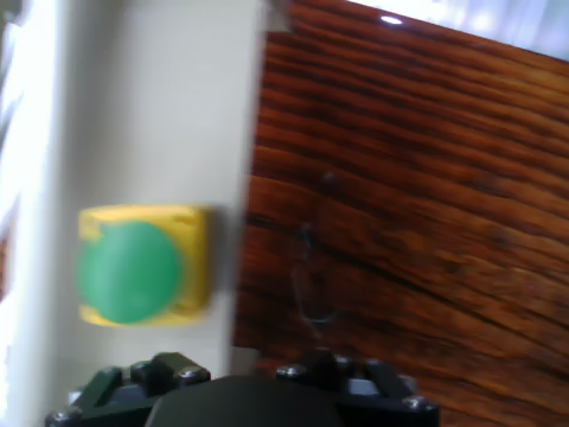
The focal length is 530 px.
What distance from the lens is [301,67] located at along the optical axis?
62.1cm

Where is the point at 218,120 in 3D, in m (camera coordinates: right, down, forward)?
(-0.046, -0.065, 0.370)

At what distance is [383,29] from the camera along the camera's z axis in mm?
612

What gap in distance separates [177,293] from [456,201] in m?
0.421

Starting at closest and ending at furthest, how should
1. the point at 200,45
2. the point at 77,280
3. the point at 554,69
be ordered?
1. the point at 200,45
2. the point at 77,280
3. the point at 554,69

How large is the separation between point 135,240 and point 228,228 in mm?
98

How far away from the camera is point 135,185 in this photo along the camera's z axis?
38.0 cm

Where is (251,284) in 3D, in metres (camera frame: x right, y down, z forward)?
(-0.040, 0.085, 0.646)

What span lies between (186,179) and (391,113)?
0.322m

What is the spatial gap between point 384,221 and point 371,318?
0.116 m

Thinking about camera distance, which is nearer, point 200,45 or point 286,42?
point 200,45

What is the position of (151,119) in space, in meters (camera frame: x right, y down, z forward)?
(-0.095, -0.067, 0.374)

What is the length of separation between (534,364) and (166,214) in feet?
1.680

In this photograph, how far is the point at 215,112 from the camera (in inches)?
14.56

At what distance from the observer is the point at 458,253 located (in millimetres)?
627

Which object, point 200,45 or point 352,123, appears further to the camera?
point 352,123

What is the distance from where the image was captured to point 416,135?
0.619 m

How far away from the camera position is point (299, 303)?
2.115 ft

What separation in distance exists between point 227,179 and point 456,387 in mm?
426

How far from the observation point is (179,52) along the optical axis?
1.209 ft

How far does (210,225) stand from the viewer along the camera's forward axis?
1.225 ft

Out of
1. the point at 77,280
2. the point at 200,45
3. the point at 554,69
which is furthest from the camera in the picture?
the point at 554,69
